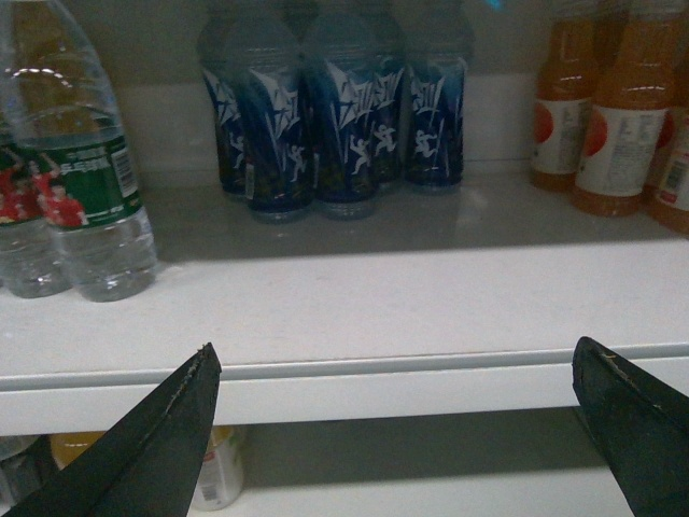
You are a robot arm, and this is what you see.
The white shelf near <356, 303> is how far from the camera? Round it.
32 cm.
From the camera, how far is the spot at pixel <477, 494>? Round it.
49 cm.
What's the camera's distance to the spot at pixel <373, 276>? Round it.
35 cm.
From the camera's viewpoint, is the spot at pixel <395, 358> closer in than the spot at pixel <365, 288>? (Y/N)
Y.
